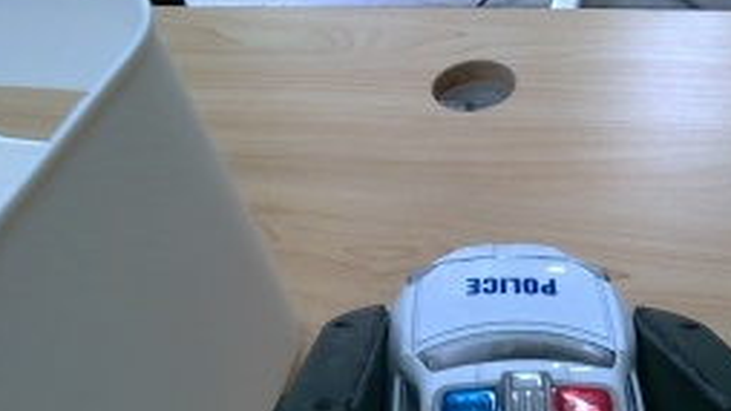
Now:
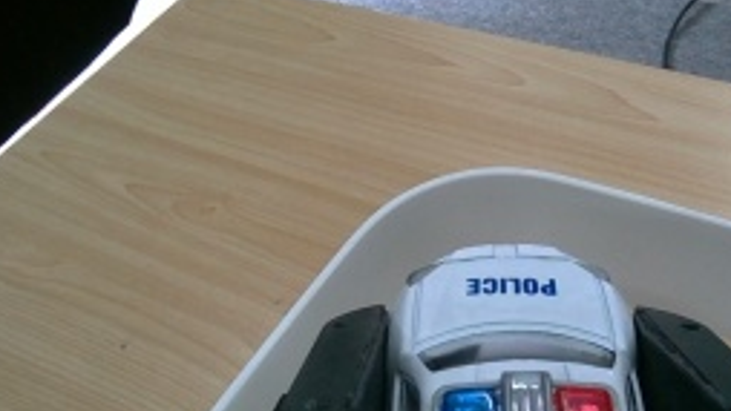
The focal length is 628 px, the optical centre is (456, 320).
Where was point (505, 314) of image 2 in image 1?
moved
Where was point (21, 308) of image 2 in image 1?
out of view
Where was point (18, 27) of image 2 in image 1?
out of view
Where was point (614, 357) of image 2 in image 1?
on the gripper
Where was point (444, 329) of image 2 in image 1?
moved
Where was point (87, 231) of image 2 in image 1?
out of view
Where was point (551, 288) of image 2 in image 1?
on the gripper
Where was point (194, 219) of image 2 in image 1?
out of view
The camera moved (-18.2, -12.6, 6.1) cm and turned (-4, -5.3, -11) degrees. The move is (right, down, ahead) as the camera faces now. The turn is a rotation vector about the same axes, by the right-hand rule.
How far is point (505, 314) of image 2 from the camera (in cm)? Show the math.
Same point in image 1: it moved, so can't triangulate
Depth ~ 8.0 cm
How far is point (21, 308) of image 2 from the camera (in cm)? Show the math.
Same point in image 1: out of view, so can't triangulate
Depth ~ 32.6 cm
